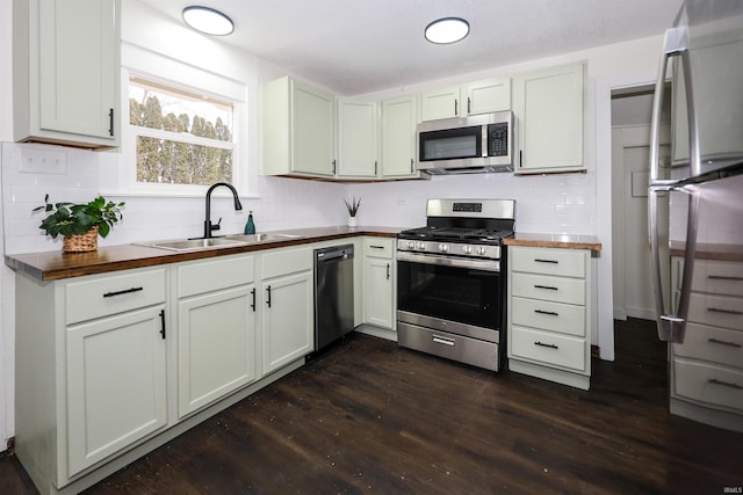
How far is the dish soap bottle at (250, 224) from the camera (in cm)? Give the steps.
Edges: (250, 210), (250, 234)
Real size ≈ 19.6 cm
Apparent size = 234 − 210 = 24 px
Focal length ≈ 360 px
Distance = focal length × real size ÷ apparent size = 360 × 19.6 ÷ 24 = 294.0 cm
